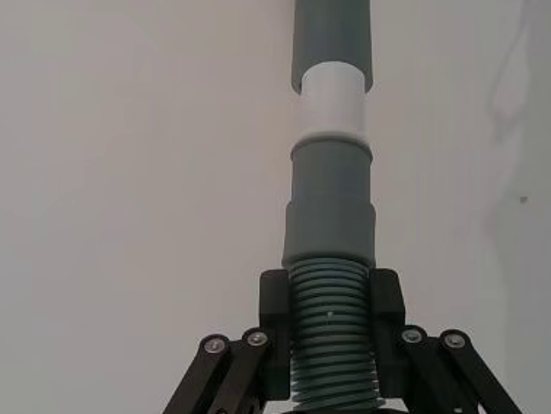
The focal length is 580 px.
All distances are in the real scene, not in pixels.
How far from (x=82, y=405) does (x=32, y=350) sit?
1.81 inches

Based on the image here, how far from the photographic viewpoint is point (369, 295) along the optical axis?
0.513 feet

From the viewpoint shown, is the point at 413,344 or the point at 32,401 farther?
the point at 32,401

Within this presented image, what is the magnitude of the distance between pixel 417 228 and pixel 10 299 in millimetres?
249

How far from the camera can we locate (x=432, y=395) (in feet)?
0.422

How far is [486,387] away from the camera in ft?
0.422

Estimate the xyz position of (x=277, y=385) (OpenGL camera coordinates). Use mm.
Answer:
(1, -46, -147)

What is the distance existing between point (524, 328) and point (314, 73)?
0.165 meters

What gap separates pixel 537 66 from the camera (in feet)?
1.026

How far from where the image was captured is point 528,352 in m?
0.256

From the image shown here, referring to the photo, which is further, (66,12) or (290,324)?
(66,12)

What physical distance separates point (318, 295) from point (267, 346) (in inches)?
0.81

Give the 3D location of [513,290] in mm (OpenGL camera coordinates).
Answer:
(118, -42, -276)

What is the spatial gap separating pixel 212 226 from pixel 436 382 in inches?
9.05

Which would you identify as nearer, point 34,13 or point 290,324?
point 290,324

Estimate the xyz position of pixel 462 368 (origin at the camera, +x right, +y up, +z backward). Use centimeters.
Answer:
(4.5, -3.9, -13.5)

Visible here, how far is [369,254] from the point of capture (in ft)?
0.535

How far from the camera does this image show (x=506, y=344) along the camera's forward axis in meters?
0.267

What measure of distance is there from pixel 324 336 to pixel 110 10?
0.310m

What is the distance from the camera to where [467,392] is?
0.428ft

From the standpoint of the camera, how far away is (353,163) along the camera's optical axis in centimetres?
17.2
